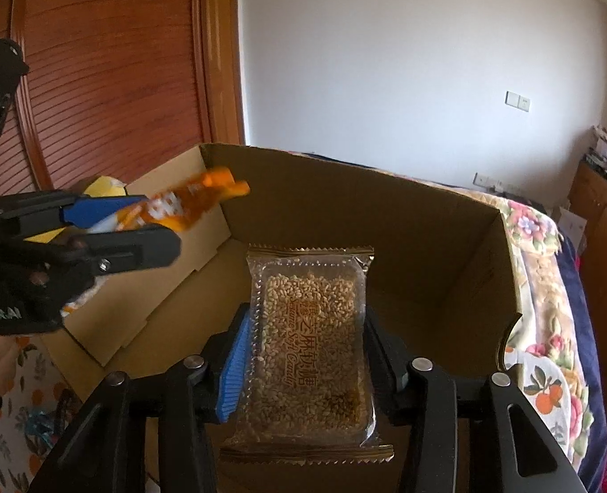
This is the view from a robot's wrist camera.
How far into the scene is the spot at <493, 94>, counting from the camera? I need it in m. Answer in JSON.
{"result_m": 1.163}
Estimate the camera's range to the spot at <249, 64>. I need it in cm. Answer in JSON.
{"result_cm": 172.5}
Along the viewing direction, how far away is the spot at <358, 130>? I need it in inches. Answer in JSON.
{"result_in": 68.2}
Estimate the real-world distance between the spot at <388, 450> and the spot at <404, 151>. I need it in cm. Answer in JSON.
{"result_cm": 187.1}
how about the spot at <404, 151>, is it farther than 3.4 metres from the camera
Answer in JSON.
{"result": false}
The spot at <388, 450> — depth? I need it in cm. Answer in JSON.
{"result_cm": 7.5}
